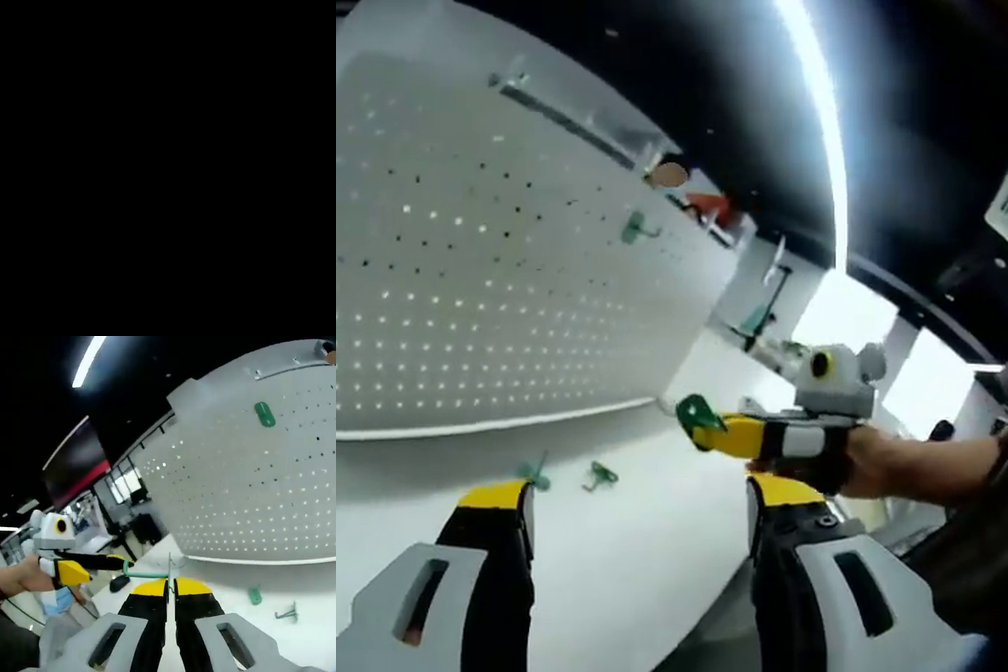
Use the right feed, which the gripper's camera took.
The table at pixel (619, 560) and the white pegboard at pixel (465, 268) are 34 cm apart.
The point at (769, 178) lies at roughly 348 cm from the camera.
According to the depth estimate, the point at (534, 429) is 39 cm from the camera.
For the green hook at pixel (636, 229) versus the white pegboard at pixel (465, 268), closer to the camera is the white pegboard.
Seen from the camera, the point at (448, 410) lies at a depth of 27 cm.
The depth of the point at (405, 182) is 13 cm.
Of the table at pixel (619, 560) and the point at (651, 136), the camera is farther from the point at (651, 136).
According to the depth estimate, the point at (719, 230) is 438 cm from the camera.
